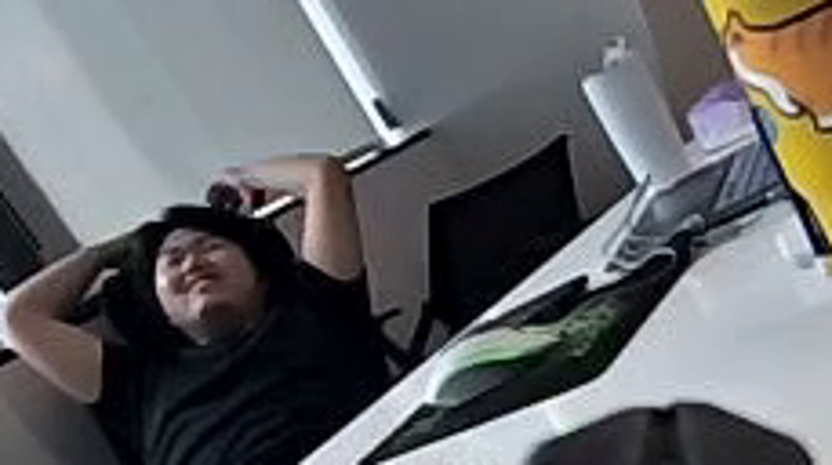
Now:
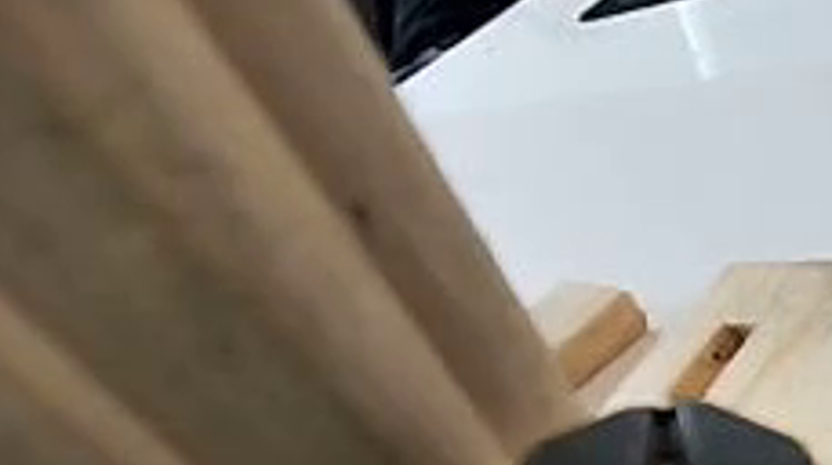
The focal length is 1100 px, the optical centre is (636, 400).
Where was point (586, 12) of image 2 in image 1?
[363, 460]
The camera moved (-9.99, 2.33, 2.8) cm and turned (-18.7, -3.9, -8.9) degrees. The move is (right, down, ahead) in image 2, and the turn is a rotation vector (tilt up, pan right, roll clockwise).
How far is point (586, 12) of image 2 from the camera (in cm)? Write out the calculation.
In image 1: (363, 460)
Lens distortion: small
Corrected for the turn = (363, 460) rotated by (18.7, 3.9, 8.9) degrees = (454, 57)
Disparity in x = 454 - 586 = -132 px
Pixels from centre = 454 - 636 = -182 px
Depth = (focal length * move right - pixels from centre * move ahead) / disparity = (1100 * (-9.99) - (-182) * 2.8) / (-132) = (-10989 - (-509.6)) / (-132) = -10479.4 / (-132) = 79.4 cm
